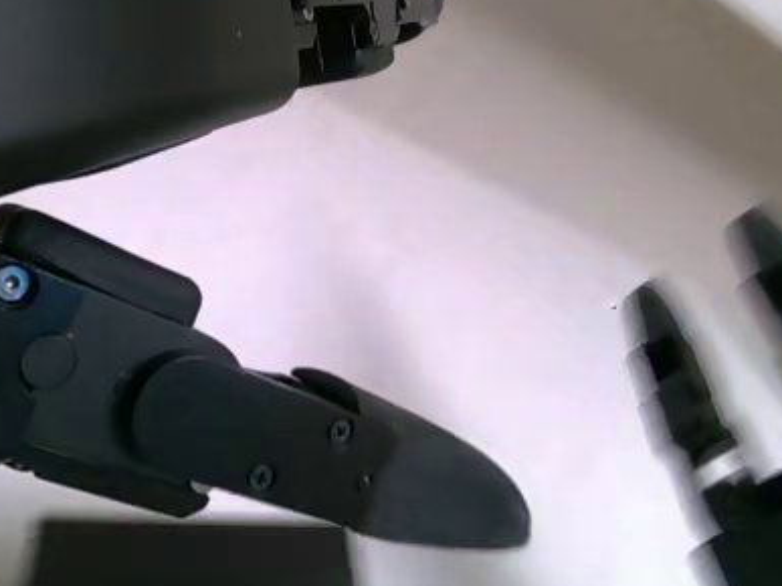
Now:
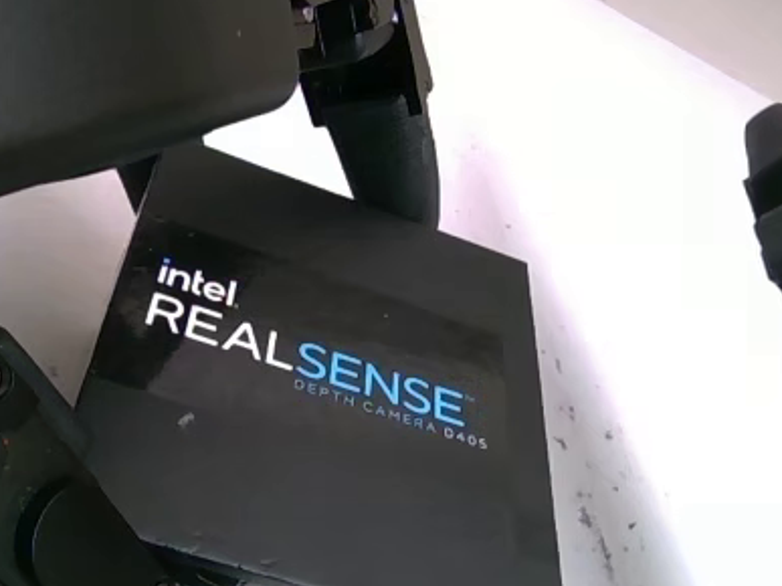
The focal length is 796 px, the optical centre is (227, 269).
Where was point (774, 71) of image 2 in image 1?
[620, 201]
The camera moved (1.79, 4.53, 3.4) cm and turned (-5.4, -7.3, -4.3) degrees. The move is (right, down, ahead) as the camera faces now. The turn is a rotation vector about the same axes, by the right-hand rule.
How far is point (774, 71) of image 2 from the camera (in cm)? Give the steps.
Same point in image 1: (620, 201)
Lens distortion: small
Without the rotation = (620, 201) rotated by (5.4, 7.3, 4.3) degrees = (768, 153)
Shift in y = 153 - 71 = 82 px
Pixels from centre = 153 - 269 = -116 px
Depth = (focal length · move down - pixels from centre · move ahead) / shift = (796 · 4.53 - (-116) · 3.4) / 82 = (3605.88 - (-394.4)) / 82 = 4000.28 / 82 = 48.8 cm
